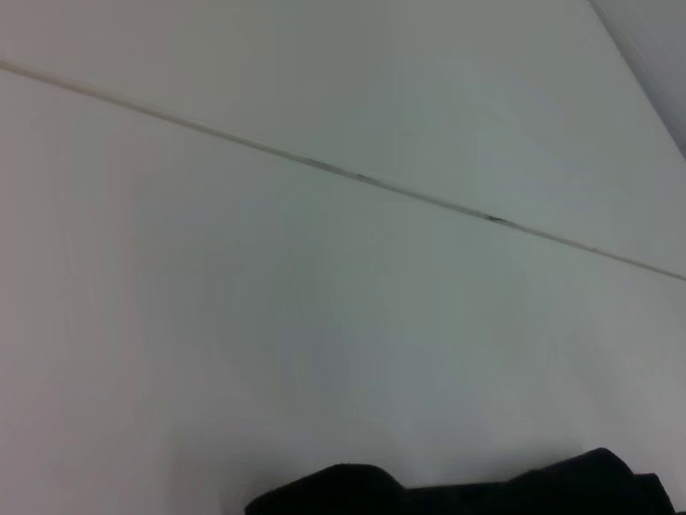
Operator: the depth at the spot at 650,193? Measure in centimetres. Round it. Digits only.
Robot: 66
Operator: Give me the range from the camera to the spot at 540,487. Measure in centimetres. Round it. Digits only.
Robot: 29
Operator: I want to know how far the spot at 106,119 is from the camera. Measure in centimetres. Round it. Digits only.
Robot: 26
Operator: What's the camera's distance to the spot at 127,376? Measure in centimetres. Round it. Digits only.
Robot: 21
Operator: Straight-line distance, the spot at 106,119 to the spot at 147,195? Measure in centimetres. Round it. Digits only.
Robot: 3
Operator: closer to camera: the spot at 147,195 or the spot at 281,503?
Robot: spot at 281,503
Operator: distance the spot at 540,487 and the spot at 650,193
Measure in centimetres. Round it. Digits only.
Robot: 45
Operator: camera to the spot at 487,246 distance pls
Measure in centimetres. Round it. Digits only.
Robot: 40
